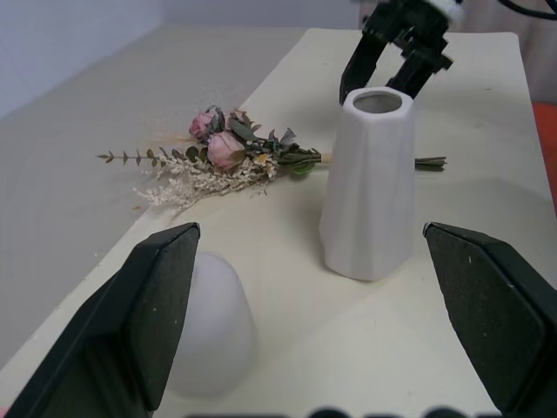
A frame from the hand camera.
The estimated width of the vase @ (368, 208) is 6.0 centimetres.
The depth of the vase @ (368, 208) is 23.5 centimetres.
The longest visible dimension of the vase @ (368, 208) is 14.3 centimetres.
